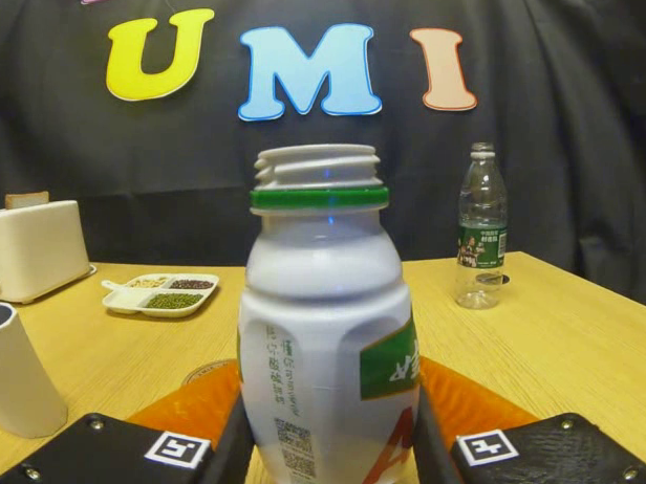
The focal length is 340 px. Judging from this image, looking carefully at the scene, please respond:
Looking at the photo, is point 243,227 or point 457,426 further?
point 243,227

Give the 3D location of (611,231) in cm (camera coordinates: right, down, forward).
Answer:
(75.2, -1.8, 66.4)

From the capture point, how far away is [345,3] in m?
0.66

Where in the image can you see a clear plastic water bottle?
(481, 228)

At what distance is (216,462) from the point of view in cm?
7.0

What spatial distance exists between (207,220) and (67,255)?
12.71 inches

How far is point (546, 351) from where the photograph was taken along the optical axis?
0.28 m

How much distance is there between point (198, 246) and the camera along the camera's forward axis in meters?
0.73

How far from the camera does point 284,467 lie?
98 millimetres

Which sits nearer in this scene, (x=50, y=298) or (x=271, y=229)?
(x=271, y=229)

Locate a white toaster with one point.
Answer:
[30, 249]

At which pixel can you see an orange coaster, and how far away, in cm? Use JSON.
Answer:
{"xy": [470, 401], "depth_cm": 9.6}

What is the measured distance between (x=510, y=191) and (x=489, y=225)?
47.3 cm

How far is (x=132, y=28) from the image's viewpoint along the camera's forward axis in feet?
2.00

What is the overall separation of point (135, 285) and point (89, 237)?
14.89 inches

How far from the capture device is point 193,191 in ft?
2.33

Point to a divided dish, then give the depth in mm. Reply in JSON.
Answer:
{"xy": [163, 292], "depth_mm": 438}

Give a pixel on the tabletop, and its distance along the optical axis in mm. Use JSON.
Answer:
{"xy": [580, 356], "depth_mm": 253}

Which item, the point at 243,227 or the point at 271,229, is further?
the point at 243,227

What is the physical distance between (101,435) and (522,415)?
124 mm

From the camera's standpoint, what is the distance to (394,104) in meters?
0.71

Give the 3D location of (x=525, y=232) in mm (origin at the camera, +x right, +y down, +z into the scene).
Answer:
(513, -22, 765)
